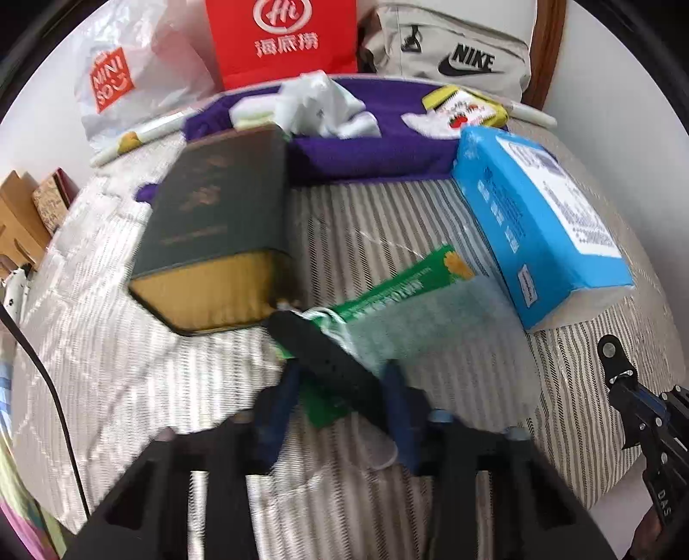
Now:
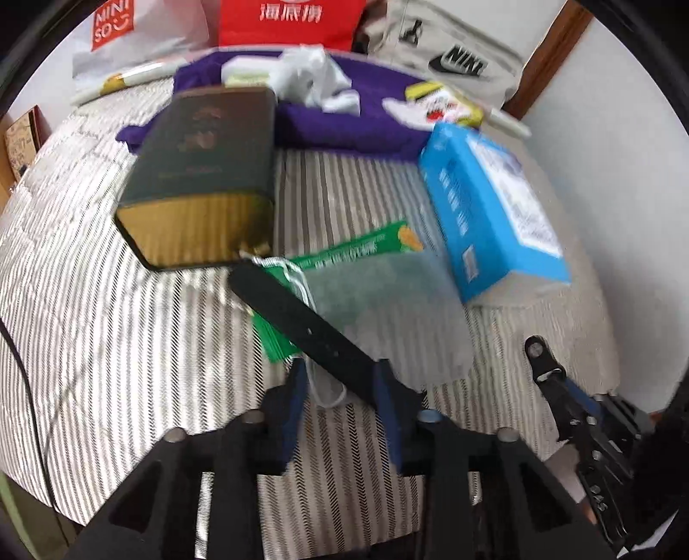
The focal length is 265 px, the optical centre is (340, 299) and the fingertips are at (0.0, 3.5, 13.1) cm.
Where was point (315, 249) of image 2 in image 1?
[354, 295]
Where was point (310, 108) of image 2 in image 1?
[326, 138]
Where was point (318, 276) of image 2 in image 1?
[360, 327]
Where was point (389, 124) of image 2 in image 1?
[412, 141]
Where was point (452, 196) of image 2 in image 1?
[496, 208]
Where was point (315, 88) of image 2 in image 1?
[326, 116]
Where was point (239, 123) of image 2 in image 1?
[244, 172]
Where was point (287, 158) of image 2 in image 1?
[312, 197]
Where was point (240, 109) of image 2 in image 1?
[244, 155]
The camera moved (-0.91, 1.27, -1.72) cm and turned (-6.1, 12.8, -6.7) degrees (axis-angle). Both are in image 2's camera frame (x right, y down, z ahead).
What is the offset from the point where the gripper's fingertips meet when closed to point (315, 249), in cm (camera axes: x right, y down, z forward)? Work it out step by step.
In image 1: (354, 295)
Lens distortion: small
Corrected for the turn = (354, 295) rotated by (6.1, -12.8, 6.7) degrees = (296, 265)
Parallax in x = 296 - 315 = -19 px
Pixels from centre = 296 - 340 = -44 px
Depth = (focal length × move right - pixels from centre × move ahead) / parallax = (265 × (-0.91) - (-44) × (-1.72)) / (-19) = (-241.15 - 75.68) / (-19) = -316.83 / (-19) = 16.7 cm
Right of the camera = (x - centre x) × depth / focal length = (315 - 340) × 16.7 / 265 = -1.6 cm
Down from the camera = (y - centre y) × depth / focal length = (249 - 299) × 16.7 / 265 = -3.2 cm
From the fingertips = (right, down, depth) - fingertips = (-1.6, -3.2, 16.7) - (0.0, 3.5, 13.1) = (-1.6, -6.7, 3.6) cm
Is that point where the fingertips would close? no
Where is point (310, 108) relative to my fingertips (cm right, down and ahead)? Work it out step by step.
In image 1: (326, 138)
Lens distortion: too large to triangulate
Estimated depth ≈ 16.9 cm
Right of the camera ≈ -2.4 cm
Down from the camera ≈ -15.1 cm
From the fingertips = (right, down, depth) - fingertips = (-2.4, -15.1, 16.9) - (0.0, 3.5, 13.1) = (-2.4, -18.6, 3.8) cm
Is that point where the fingertips would close? no
